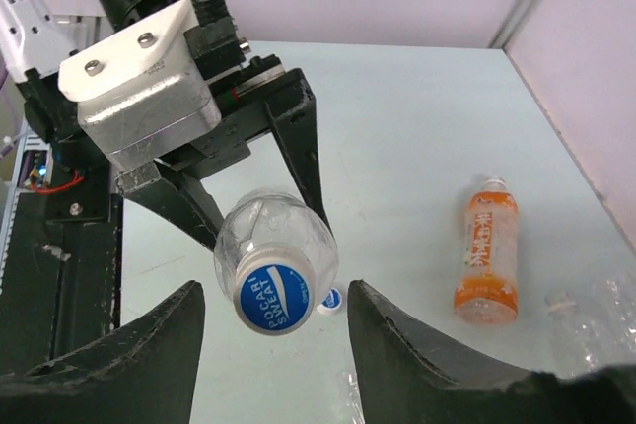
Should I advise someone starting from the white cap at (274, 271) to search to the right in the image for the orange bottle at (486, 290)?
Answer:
yes
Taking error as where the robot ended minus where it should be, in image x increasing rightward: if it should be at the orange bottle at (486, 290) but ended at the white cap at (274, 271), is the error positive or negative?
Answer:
negative
